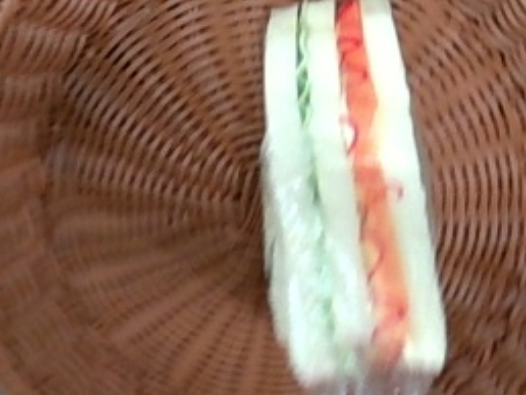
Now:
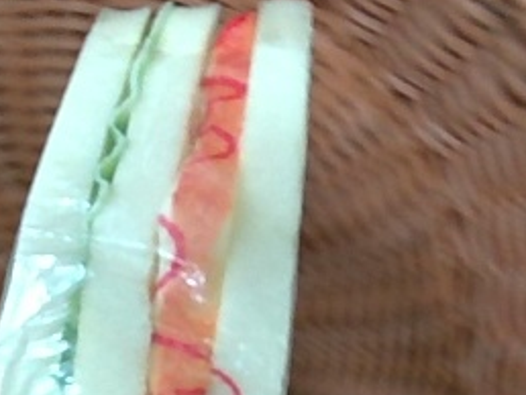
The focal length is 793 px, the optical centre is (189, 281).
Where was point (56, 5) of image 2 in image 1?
[247, 3]
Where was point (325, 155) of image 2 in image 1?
[431, 65]
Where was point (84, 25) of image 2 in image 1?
[265, 13]
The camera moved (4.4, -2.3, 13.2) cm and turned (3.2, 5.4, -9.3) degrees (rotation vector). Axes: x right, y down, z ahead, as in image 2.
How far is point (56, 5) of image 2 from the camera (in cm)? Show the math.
Same point in image 1: (247, 3)
Lens distortion: small
Without the rotation = (247, 3) rotated by (-3.2, -5.4, 9.3) degrees = (212, 60)
Disparity in x = 212 - 56 = 156 px
Pixels from centre = 212 - 189 = 23 px
Depth = (focal length * move right - pixels from centre * move ahead) / disparity = (793 * 4.4 - 23 * 13.2) / 156 = (3489.2 - 303.6) / 156 = 3185.6 / 156 = 20.4 cm
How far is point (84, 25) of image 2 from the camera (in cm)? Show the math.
Same point in image 1: (265, 13)
Lens distortion: small
Without the rotation = (265, 13) rotated by (-3.2, -5.4, 9.3) degrees = (227, 72)
Disparity in x = 227 - 84 = 143 px
Pixels from centre = 227 - 189 = 38 px
Depth = (focal length * move right - pixels from centre * move ahead) / disparity = (793 * 4.4 - 38 * 13.2) / 143 = (3489.2 - 501.6) / 143 = 2987.6 / 143 = 20.9 cm
